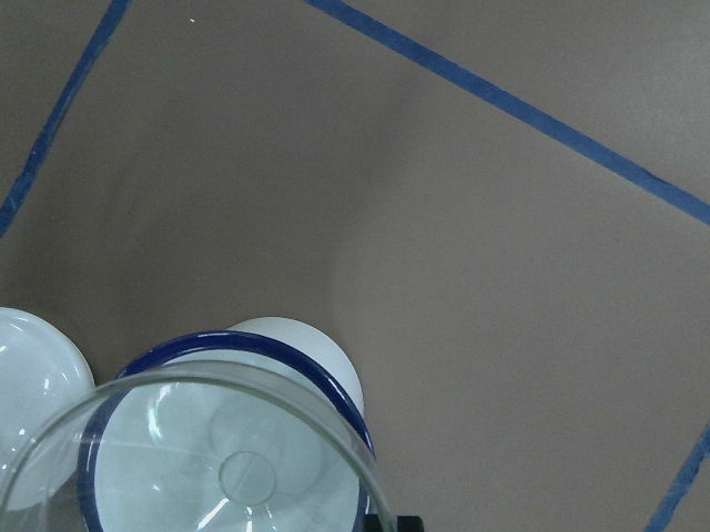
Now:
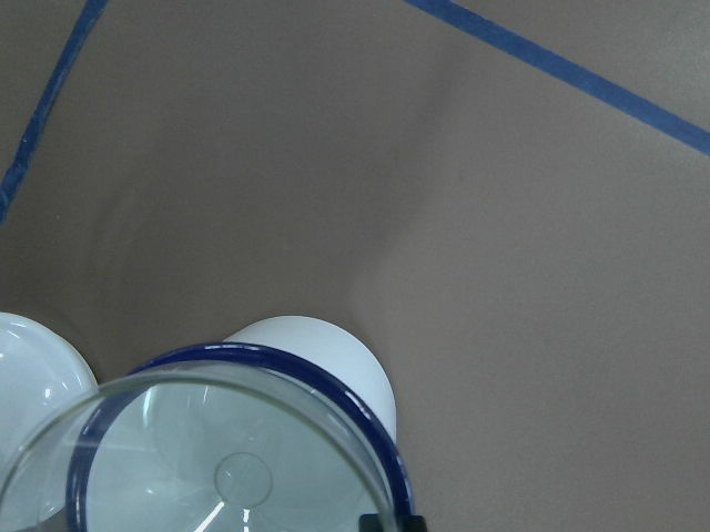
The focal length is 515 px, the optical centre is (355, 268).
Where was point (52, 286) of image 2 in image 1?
[54, 285]
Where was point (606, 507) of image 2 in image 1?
[547, 495]
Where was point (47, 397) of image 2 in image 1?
[46, 387]
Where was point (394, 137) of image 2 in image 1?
[368, 162]
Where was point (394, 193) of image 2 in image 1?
[367, 211]
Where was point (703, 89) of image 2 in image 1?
[638, 129]
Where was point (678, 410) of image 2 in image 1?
[611, 410]
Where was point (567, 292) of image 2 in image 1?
[517, 303]
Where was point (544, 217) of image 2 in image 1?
[498, 237]
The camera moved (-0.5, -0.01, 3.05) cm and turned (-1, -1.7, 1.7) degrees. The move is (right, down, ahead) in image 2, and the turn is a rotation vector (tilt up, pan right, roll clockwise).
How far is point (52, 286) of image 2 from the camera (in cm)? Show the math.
Same point in image 1: (54, 285)
Lens distortion: small
Corrected for the turn = (54, 285) rotated by (1, 1.7, -1.7) degrees = (75, 284)
Parallax in x = 75 − 52 = 23 px
Pixels from centre = 75 − 355 = -280 px
Depth = (focal length × move right − pixels from centre × move ahead) / parallax = (515 × (-0.5) − (-280) × 3.05) / 23 = (-257.5 − (-854)) / 23 = 596.5 / 23 = 25.9 cm
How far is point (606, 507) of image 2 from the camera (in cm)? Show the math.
Same point in image 1: (547, 495)
Lens distortion: small
Corrected for the turn = (547, 495) rotated by (1, 1.7, -1.7) degrees = (570, 481)
Parallax in x = 570 − 606 = -36 px
Pixels from centre = 570 − 355 = 215 px
Depth = (focal length × move right − pixels from centre × move ahead) / parallax = (515 × (-0.5) − 215 × 3.05) / (-36) = (-257.5 − 655.75) / (-36) = -913.25 / (-36) = 25.4 cm
